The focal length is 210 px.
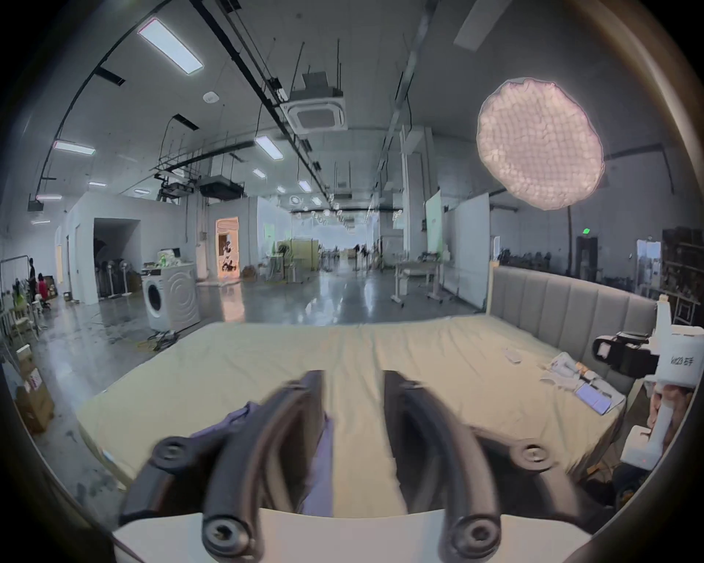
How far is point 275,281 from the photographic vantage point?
610.1cm

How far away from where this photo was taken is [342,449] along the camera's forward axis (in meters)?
0.394

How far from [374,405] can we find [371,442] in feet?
0.462

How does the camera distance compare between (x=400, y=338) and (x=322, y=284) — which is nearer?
(x=400, y=338)

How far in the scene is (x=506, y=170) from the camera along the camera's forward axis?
1.014 m

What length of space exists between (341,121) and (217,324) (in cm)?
364.6

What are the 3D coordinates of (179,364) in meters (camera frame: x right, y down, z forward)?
(-0.784, 0.370, 0.683)

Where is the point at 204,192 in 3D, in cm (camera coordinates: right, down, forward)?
(-511.8, -310.7, 564.0)

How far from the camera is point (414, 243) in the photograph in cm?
615.8

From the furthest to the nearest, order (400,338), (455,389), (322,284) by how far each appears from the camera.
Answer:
(322,284) > (400,338) > (455,389)

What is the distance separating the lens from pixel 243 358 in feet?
2.661

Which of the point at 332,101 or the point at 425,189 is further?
the point at 425,189

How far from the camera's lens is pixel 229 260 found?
22.298 feet

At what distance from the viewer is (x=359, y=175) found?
26.008 ft

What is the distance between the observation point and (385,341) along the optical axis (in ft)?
3.331

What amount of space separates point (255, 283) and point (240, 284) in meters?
0.467

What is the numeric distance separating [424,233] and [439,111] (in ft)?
12.687

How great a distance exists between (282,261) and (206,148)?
509.8 cm

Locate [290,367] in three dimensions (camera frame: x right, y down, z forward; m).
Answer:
(-0.245, 0.341, 0.767)

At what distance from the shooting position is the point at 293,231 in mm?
7563

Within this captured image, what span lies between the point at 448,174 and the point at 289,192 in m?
6.136

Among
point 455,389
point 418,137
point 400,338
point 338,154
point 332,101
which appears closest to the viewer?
point 455,389
